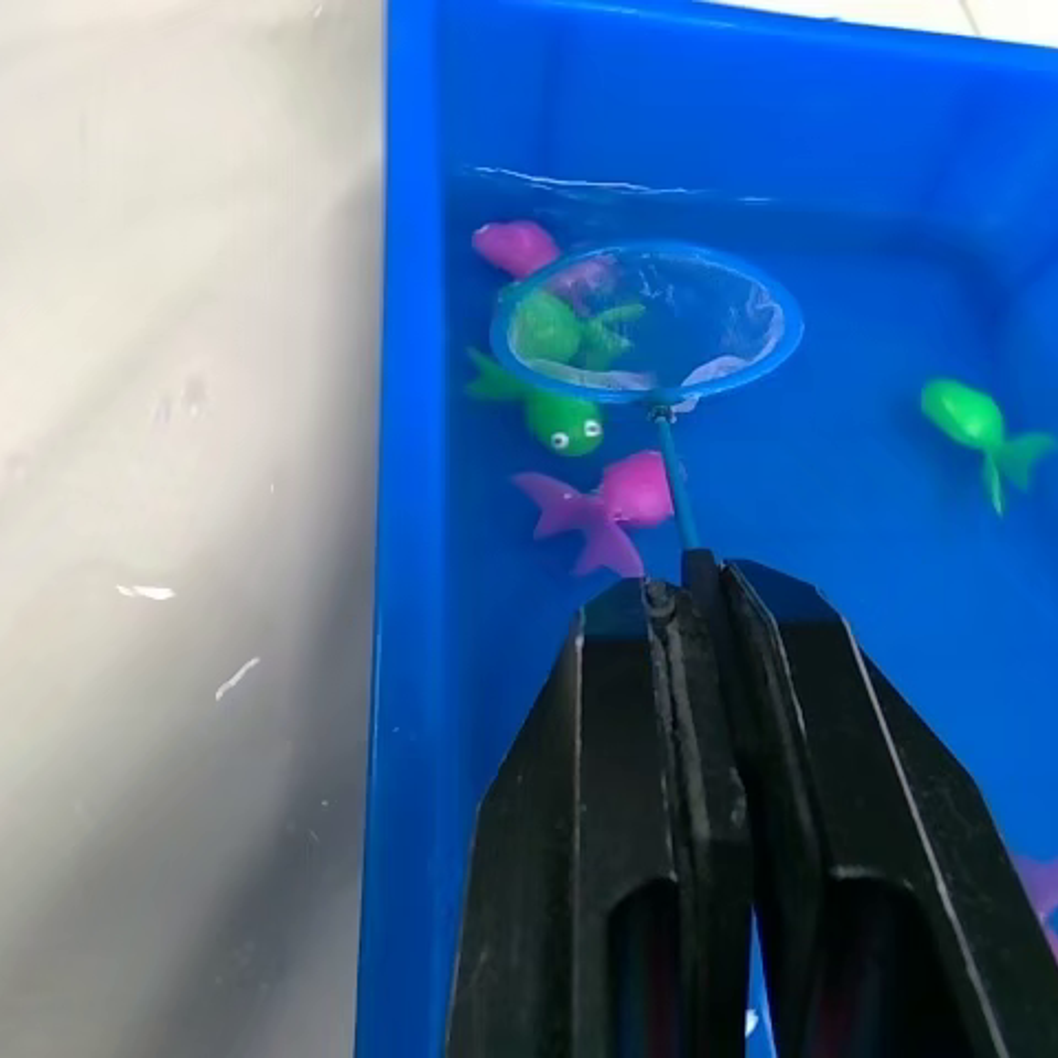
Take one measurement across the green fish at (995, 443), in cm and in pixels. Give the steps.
Real size: about 3.7 cm
Endpoints: (937, 380), (1029, 479)
Apparent size = sqrt((1029 - 937)^2 + (479 - 380)^2) = 135 px
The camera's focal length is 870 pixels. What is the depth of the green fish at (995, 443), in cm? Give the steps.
Depth = focal length * real size / apparent size = 870 * 3.7 / 135 = 23.8 cm
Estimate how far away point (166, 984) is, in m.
0.148
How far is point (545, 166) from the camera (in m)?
0.232
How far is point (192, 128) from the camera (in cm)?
23.3
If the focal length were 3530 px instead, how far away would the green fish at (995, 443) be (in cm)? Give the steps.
Depth = focal length * real size / apparent size = 3530 * 3.7 / 135 = 96.7 cm
